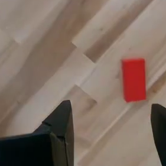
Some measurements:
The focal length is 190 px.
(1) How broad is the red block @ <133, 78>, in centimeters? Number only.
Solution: 3.4
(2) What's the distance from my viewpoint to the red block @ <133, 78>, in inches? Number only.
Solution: 11.0
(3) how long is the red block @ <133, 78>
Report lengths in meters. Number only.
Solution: 0.065
